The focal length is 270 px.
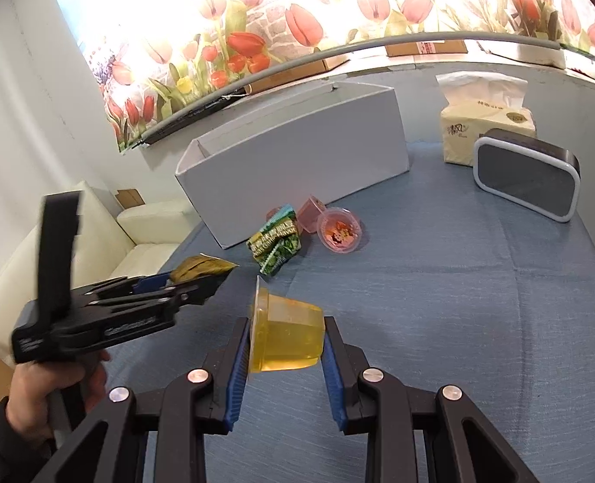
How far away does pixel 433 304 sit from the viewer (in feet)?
0.624

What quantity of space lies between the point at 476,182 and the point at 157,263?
101.4cm

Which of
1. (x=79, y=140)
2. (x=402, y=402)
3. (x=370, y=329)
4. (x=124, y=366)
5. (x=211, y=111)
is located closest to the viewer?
(x=402, y=402)

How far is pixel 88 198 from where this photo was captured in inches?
38.09

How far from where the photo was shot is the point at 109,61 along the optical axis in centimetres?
52.0

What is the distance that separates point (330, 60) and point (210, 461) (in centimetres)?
72.4

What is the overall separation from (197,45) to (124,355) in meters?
0.628

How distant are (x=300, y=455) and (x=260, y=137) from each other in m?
0.295

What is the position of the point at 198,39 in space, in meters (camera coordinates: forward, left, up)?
(0.445, 0.214, 0.465)

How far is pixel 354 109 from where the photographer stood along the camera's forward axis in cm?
28.1

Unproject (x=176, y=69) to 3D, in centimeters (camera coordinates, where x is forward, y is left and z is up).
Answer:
(51.3, 29.3, 43.7)

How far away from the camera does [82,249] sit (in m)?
0.935

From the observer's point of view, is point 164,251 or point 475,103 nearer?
point 475,103

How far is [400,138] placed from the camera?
1.032 feet

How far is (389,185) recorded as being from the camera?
13.12 inches

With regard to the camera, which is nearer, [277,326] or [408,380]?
[277,326]

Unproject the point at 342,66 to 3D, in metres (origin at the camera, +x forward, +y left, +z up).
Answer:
(0.529, -0.113, 0.417)

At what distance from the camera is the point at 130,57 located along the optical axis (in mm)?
488

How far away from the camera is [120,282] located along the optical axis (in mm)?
210

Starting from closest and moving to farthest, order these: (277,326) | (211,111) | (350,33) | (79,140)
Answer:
(277,326), (350,33), (211,111), (79,140)

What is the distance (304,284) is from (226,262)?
7.8 centimetres

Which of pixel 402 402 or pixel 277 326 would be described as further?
pixel 277 326

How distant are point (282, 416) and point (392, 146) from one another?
1.067 feet
